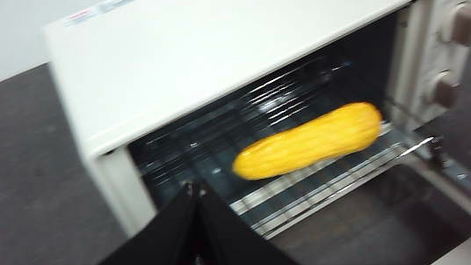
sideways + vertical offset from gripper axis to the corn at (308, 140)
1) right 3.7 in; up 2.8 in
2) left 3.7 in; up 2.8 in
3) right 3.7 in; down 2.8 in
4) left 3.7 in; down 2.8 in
3
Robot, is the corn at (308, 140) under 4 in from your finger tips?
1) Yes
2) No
2
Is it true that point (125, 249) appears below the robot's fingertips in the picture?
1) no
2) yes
2
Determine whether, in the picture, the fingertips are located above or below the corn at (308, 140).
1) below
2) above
1
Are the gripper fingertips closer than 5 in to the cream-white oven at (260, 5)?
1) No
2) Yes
1
